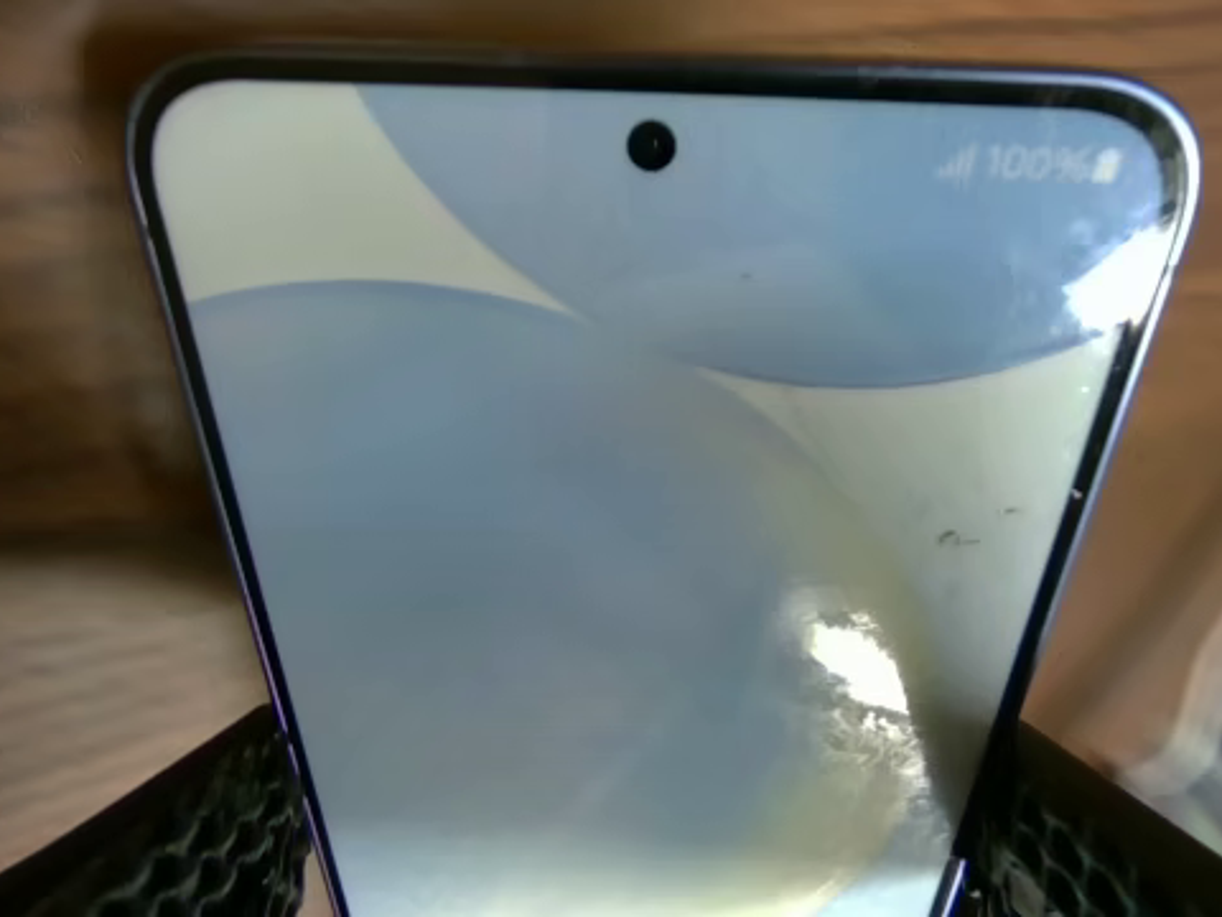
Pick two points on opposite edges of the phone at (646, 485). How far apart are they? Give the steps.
Actual span ≈ 7.3 cm
Endpoints: (214, 481), (1092, 490)
Span in pixels = √((1092 - 214)² + (490 - 481)²) = 878 px
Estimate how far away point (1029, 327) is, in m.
0.061
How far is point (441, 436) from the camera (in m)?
0.067
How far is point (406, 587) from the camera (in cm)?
7.4
